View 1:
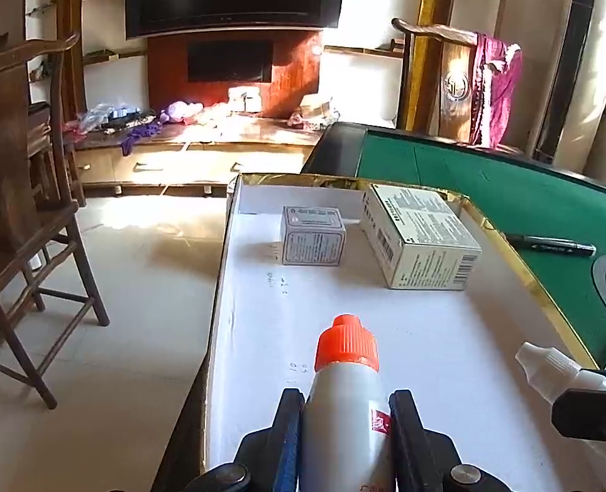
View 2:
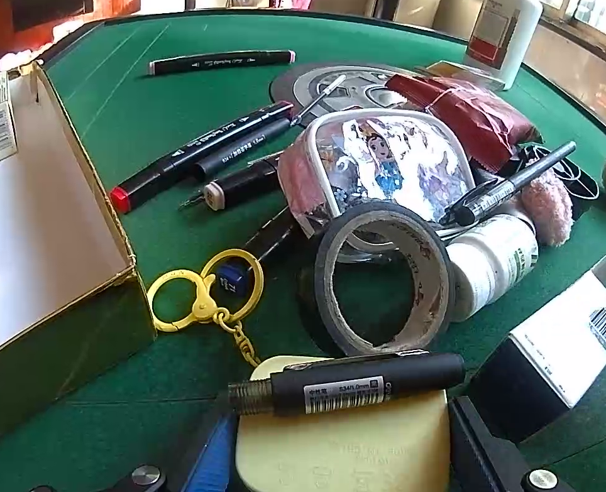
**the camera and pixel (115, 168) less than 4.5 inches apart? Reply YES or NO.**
NO

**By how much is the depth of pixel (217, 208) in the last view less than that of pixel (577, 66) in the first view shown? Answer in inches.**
49.9 inches

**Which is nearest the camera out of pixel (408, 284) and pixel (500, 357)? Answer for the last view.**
pixel (500, 357)

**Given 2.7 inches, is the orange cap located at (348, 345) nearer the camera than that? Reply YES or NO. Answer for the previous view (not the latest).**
NO

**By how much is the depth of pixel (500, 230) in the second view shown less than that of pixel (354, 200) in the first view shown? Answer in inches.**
7.7 inches

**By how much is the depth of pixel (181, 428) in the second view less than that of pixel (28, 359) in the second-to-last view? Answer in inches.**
29.8 inches

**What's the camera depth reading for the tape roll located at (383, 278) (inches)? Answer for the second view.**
6.8 inches

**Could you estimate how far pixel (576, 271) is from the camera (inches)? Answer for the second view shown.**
7.7 inches

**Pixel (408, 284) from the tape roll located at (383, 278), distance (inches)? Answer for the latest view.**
0.5 inches

